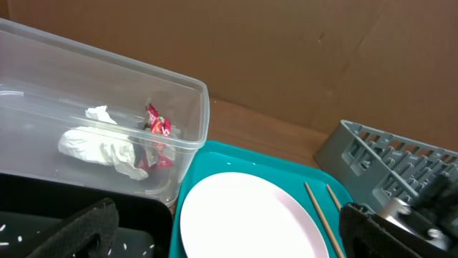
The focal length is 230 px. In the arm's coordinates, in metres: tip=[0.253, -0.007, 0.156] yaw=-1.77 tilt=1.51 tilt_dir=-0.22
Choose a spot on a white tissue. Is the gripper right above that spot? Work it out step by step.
White tissue: pixel (96, 145)
Going straight down, the gripper lands: below the image
Gap right in the image ≈ -0.122 m
Gap up in the image ≈ 0.167 m
Image right, in the arm's axes = (cos(yaw), sin(yaw)) = (cos(-1.77), sin(-1.77)) = (-0.198, -0.980)
Image up, in the arm's axes = (-sin(yaw), cos(yaw)) = (0.980, -0.198)
Move = gap right × image right + gap up × image up = -0.122 × (-0.198, -0.980) + 0.167 × (0.980, -0.198) = (0.188, 0.086) m
Goal = tip + move = (0.253, -0.007) + (0.188, 0.086) = (0.441, 0.079) m
Length of the move = √(0.188² + 0.086²) = 0.207 m
Lined up (within 0.02 m)? 0.207 ≥ 0.02, so no
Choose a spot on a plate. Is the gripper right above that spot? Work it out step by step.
Plate: pixel (244, 219)
Going straight down, the gripper lands: below the image
Gap right in the image ≈ 0.081 m
Gap up in the image ≈ 0.138 m
Image right, in the arm's axes = (cos(yaw), sin(yaw)) = (cos(-1.77), sin(-1.77)) = (-0.198, -0.980)
Image up, in the arm's axes = (-sin(yaw), cos(yaw)) = (0.980, -0.198)
Move = gap right × image right + gap up × image up = 0.081 × (-0.198, -0.980) + 0.138 × (0.980, -0.198) = (0.119, -0.107) m
Goal = tip + move = (0.253, -0.007) + (0.119, -0.107) = (0.372, -0.114) m
Length of the move = √(0.119² + (-0.107)²) = 0.160 m
Lined up (within 0.02 m)? 0.160 ≥ 0.02, so no
